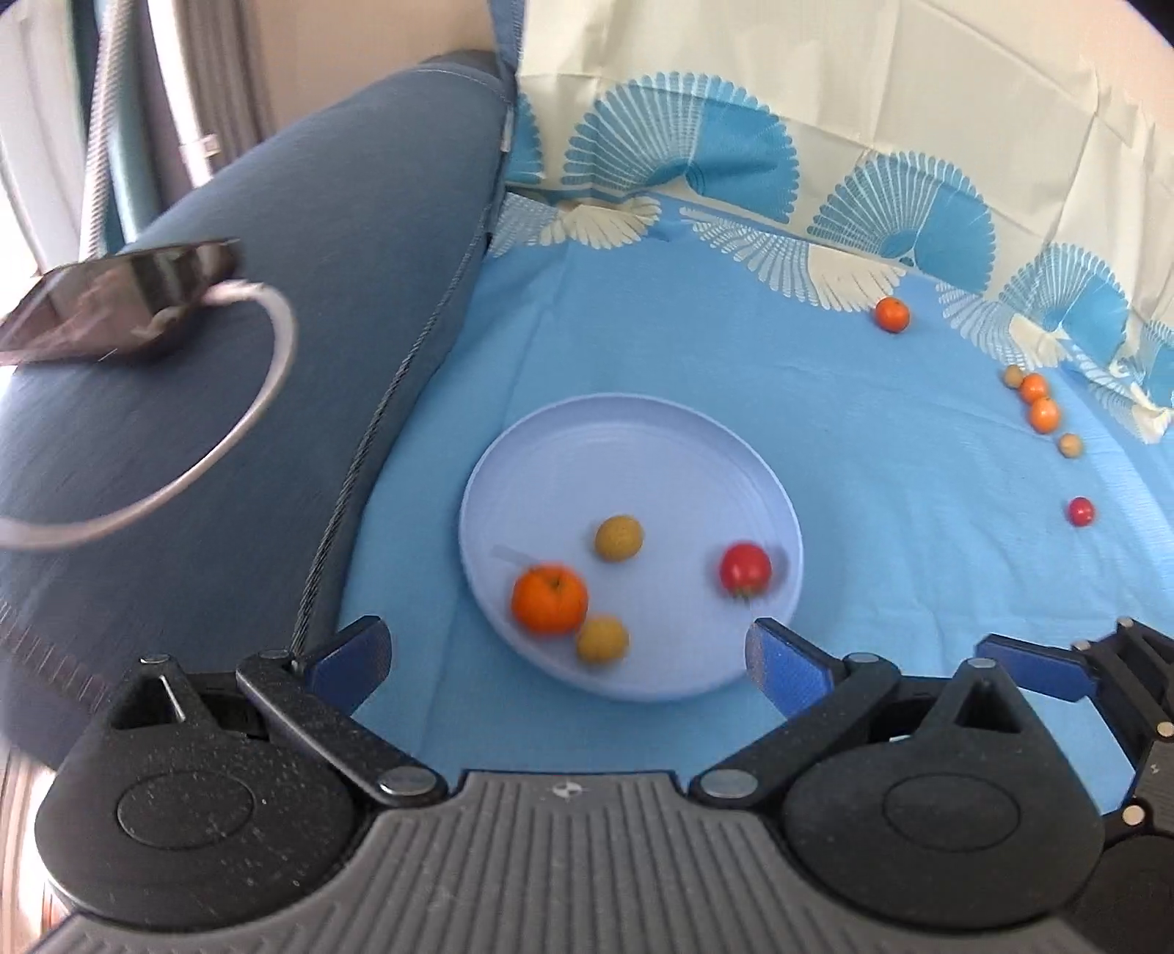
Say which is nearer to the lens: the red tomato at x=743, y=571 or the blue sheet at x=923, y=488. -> The red tomato is closest.
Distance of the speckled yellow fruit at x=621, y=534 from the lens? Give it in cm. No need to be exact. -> I'd estimate 31 centimeters.
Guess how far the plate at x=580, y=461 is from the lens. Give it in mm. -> 343 millimeters.
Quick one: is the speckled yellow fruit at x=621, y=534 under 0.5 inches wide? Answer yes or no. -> No.
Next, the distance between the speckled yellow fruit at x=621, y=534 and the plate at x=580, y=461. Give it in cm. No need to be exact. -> I'd say 6 centimeters.
